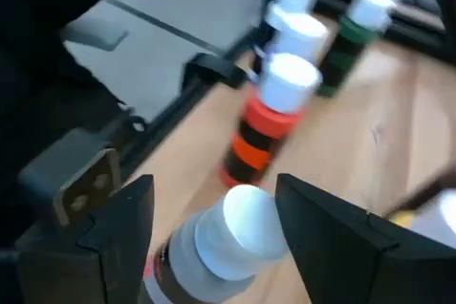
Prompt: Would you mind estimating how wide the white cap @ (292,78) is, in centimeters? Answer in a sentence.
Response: It measures about 2.8 centimetres.

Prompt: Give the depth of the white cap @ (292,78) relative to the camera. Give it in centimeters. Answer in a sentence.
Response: It's 15.6 centimetres away.

